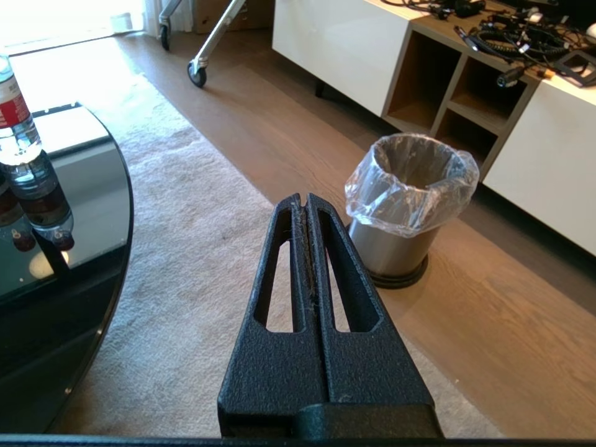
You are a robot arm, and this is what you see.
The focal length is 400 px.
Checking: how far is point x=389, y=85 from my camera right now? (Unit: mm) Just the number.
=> 1278
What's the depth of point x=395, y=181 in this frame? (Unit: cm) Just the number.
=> 79.0
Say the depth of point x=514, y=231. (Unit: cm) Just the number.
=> 119.6
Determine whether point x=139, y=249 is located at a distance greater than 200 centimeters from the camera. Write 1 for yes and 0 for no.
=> 0
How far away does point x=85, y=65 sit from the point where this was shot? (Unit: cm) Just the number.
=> 160.5
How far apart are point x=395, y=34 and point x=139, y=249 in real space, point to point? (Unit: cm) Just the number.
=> 92.5
